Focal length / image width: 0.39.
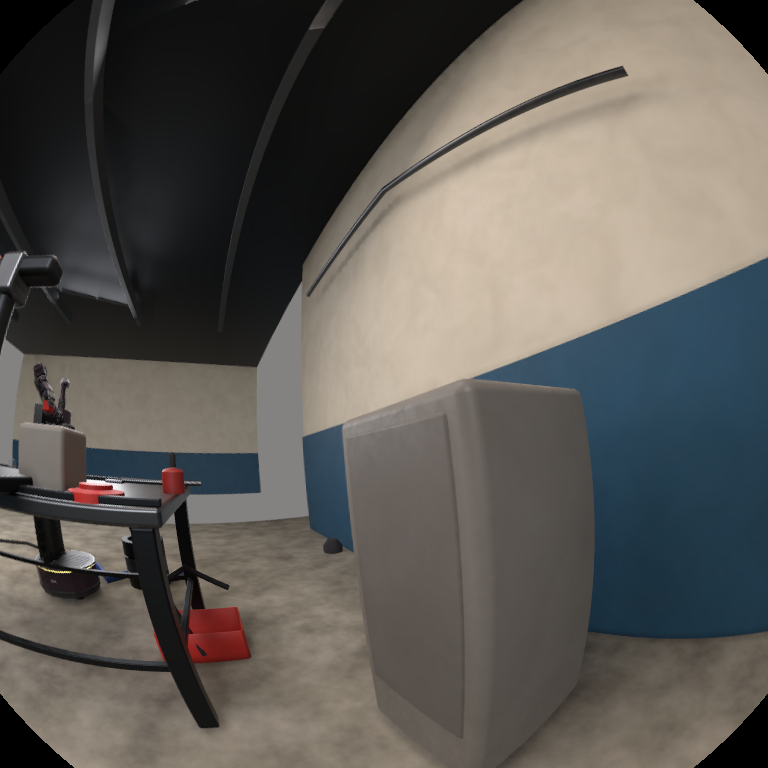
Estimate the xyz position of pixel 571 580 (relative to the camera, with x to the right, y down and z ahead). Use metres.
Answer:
(0.469, 0.491, 0.524)

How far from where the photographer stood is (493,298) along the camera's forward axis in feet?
4.911

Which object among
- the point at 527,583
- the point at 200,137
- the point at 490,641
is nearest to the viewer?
the point at 490,641

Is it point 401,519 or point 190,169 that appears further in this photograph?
point 190,169

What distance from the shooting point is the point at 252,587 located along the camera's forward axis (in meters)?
1.738

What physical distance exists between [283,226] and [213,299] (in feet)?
8.723

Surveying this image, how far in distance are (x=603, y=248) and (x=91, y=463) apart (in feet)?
38.371

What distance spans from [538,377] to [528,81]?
200.2 centimetres

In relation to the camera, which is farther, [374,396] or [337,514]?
[337,514]

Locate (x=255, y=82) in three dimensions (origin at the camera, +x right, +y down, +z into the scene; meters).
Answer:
(-1.260, -2.956, 1.627)

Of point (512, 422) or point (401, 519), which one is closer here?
point (512, 422)

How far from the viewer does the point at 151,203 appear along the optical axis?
2678 millimetres

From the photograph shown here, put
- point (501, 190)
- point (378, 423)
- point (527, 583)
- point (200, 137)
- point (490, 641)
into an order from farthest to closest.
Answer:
point (200, 137), point (501, 190), point (378, 423), point (527, 583), point (490, 641)

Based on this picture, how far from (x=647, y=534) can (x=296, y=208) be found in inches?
186.70

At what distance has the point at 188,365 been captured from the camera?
8544 mm

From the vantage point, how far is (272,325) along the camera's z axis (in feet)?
23.025

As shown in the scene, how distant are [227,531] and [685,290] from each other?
500.1cm

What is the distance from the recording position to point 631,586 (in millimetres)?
693

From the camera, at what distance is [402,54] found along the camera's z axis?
61.06 inches

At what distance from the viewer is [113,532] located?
2420 mm

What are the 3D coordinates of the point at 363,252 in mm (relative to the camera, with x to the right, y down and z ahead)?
(-211, -1356, 2859)

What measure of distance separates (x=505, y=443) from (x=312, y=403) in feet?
11.871

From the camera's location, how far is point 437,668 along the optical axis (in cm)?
41.8
